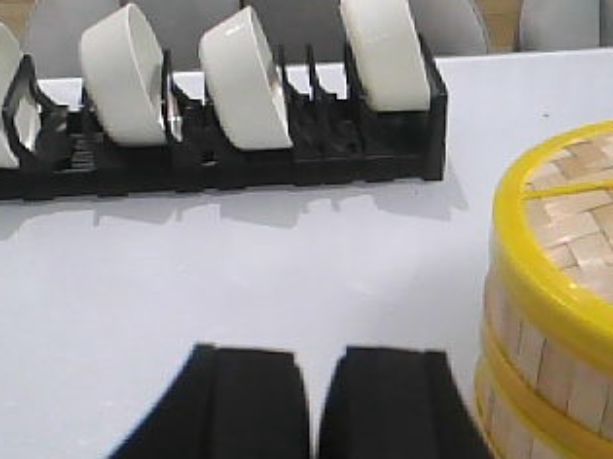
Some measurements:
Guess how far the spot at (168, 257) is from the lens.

696 mm

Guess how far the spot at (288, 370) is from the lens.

107 mm

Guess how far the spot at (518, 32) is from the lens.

1075 mm

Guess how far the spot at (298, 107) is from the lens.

824 mm

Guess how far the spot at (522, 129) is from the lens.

848 mm

